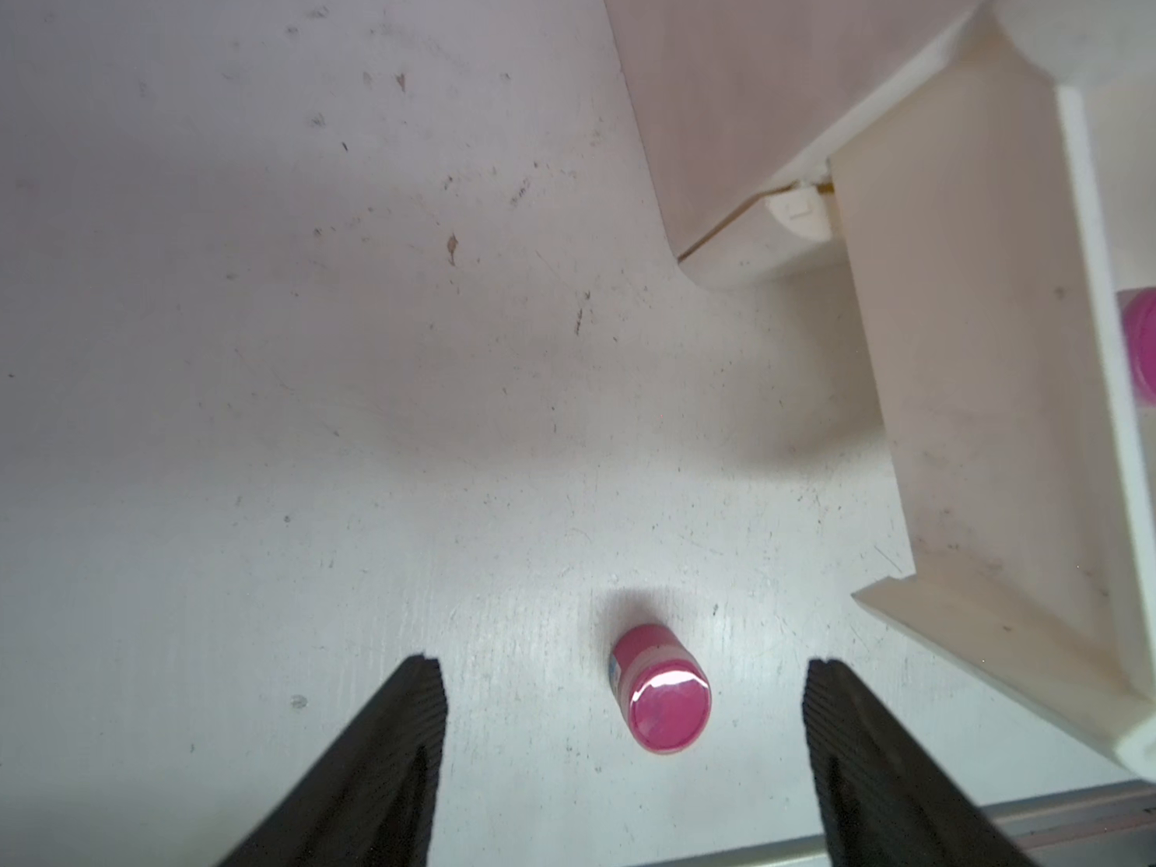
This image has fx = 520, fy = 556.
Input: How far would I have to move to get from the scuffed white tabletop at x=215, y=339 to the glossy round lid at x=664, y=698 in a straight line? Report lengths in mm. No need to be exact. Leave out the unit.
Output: 201
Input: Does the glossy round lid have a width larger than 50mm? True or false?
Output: false
